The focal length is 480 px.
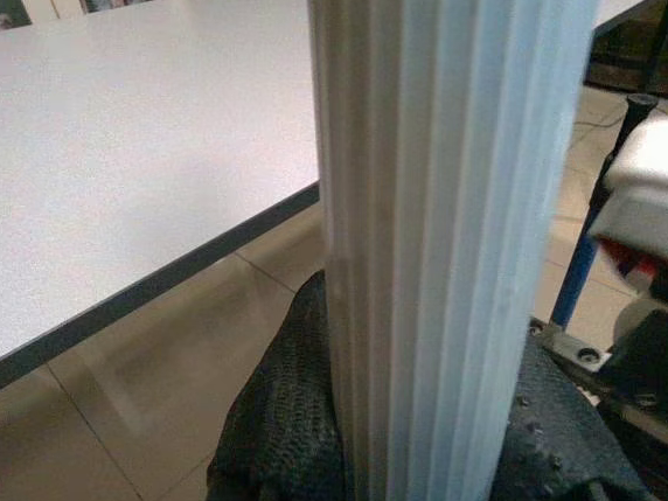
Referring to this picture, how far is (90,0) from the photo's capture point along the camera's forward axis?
109.7 centimetres

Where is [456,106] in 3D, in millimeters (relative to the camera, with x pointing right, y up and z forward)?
(11, 13, 44)

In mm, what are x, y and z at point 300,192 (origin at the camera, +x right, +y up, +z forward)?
(-23, 39, 321)

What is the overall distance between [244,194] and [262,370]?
0.26m

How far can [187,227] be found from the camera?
11.66 inches

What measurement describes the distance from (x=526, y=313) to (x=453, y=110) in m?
0.03

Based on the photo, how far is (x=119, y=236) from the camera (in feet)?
0.96

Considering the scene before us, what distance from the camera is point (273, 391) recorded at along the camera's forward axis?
6.0 centimetres

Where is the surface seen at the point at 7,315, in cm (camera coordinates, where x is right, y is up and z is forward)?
(-17.0, -3.4, 24.9)

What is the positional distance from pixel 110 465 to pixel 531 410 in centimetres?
104.2

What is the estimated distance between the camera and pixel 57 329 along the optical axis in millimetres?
241

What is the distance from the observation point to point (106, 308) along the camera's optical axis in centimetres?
25.6

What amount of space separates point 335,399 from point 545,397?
0.089 feet

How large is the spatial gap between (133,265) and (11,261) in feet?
0.25

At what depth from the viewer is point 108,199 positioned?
0.33 meters

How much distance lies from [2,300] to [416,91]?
286 mm

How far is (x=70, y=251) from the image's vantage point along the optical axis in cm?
28.6

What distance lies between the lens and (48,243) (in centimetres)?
29.3
